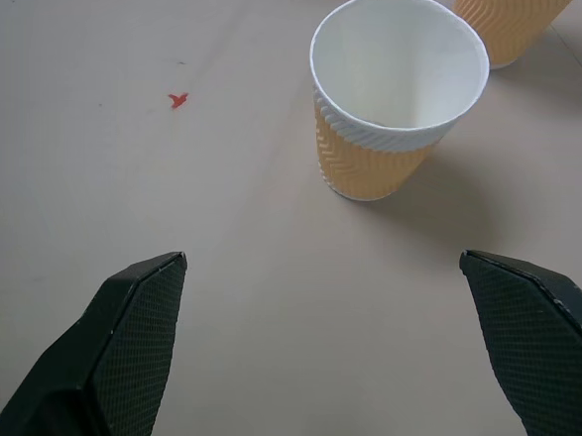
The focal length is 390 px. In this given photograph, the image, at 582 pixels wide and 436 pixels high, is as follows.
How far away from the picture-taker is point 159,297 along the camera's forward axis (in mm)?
82

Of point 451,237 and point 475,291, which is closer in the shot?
point 475,291

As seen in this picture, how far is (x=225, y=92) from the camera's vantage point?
254mm

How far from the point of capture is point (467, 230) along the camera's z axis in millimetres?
227

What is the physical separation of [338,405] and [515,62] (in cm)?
25.0

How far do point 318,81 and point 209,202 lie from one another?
3.84 inches

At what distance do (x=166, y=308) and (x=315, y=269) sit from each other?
138 millimetres

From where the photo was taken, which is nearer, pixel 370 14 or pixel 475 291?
pixel 475 291

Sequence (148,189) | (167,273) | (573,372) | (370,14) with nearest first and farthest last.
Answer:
(573,372) < (167,273) < (370,14) < (148,189)

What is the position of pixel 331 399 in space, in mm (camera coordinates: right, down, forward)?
(20, 90, 193)

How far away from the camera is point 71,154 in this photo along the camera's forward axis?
23.5 centimetres

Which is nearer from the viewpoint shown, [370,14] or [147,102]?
[370,14]

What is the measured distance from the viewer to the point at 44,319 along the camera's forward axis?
0.203 metres

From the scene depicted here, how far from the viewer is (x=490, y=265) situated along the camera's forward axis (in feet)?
0.299

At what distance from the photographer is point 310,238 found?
0.223 m

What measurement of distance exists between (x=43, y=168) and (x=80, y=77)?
6.8 centimetres

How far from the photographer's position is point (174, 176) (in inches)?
9.14

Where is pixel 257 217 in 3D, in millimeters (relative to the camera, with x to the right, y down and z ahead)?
(-19, 0, 226)

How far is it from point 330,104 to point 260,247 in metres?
0.092

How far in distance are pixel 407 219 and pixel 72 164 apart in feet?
0.662

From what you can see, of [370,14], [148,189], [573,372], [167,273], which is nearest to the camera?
[573,372]

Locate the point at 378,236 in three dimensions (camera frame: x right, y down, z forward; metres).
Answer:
(0.050, 0.011, 0.225)

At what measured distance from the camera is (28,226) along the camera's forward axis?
0.219 meters
